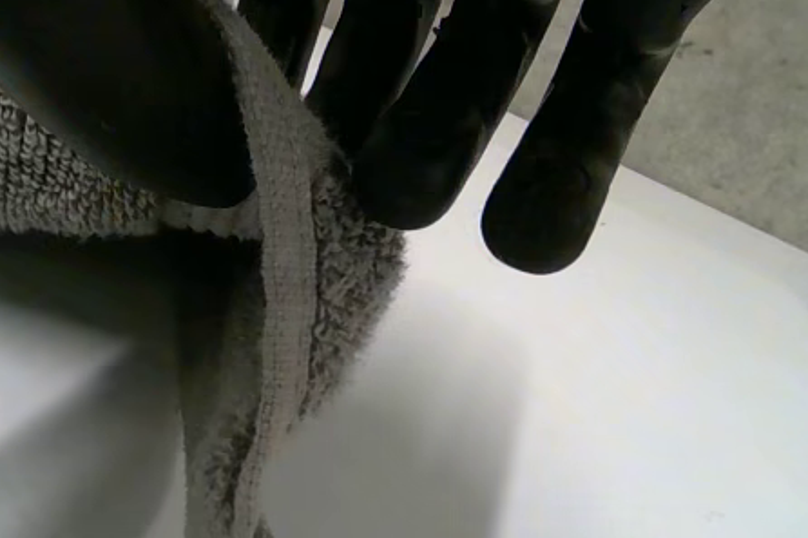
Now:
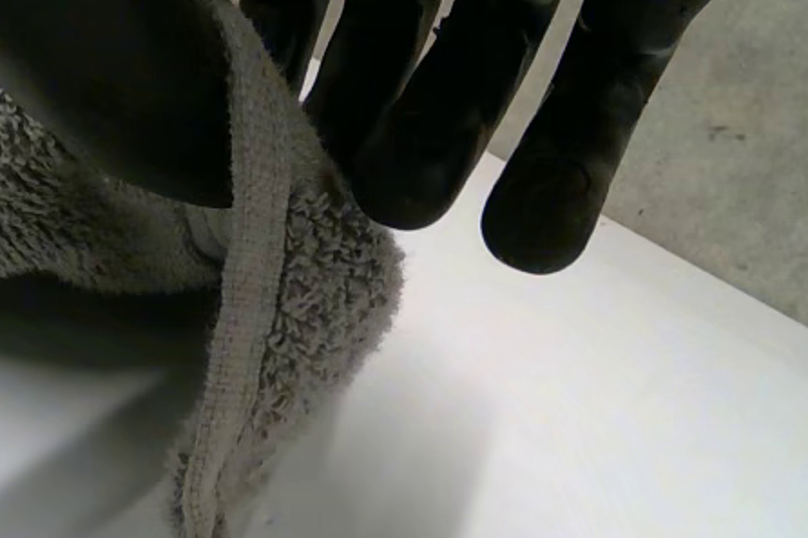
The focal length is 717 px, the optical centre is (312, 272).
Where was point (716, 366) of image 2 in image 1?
[692, 275]
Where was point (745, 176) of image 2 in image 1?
[715, 92]
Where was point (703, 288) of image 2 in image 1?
[678, 208]
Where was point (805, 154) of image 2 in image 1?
[774, 64]
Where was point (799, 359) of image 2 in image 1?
[778, 269]
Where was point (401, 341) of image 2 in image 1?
hidden
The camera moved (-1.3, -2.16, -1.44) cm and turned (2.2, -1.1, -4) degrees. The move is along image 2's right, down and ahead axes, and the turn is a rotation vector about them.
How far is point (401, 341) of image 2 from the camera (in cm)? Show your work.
In image 1: hidden, so can't triangulate
Depth by eye ≈ 25.8 cm
